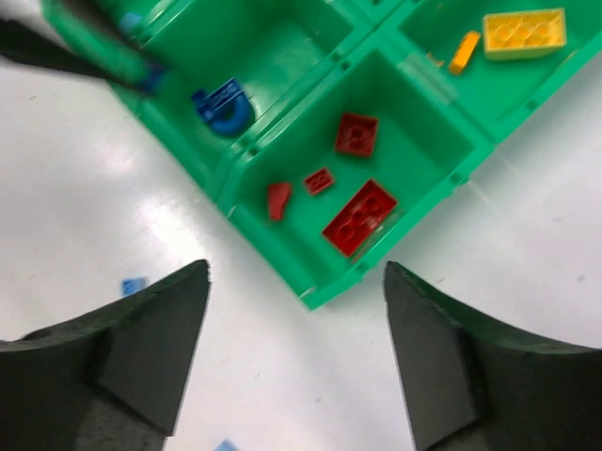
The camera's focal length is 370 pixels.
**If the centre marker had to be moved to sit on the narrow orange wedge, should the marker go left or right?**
Right.

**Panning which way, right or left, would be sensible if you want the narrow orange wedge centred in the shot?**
Right.

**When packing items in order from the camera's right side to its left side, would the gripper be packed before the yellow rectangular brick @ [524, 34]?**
No.

